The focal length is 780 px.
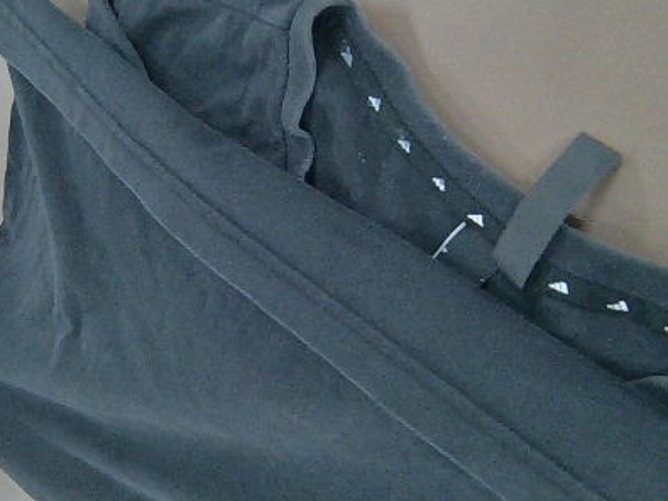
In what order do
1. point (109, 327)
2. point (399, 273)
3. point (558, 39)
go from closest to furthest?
point (558, 39) < point (399, 273) < point (109, 327)

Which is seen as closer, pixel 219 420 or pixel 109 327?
pixel 219 420

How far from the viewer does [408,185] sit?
0.989 ft

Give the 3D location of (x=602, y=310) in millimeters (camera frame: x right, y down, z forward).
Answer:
(89, 20, 269)

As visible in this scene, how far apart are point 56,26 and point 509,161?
0.778ft

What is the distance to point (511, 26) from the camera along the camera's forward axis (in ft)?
0.892

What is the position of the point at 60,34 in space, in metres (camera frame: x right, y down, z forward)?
(-0.134, -0.106, 0.382)

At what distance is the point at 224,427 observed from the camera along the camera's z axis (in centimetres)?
37.8

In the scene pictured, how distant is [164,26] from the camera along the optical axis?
0.362m

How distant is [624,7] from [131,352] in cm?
28.0

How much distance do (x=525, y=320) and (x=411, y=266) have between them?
45 millimetres

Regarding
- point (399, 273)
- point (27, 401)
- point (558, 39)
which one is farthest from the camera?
point (27, 401)

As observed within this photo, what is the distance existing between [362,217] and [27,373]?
0.892ft

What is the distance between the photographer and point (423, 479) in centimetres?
31.4

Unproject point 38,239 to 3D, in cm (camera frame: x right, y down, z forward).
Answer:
(-17.7, -0.7, 45.7)

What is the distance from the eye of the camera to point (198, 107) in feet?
1.179

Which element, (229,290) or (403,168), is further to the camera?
(229,290)

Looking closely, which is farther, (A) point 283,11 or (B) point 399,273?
(A) point 283,11

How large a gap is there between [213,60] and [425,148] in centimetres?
11.2

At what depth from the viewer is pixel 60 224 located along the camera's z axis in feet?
1.375

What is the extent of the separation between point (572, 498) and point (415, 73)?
6.17 inches

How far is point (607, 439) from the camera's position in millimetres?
253

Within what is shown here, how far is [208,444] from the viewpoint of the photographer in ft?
1.277
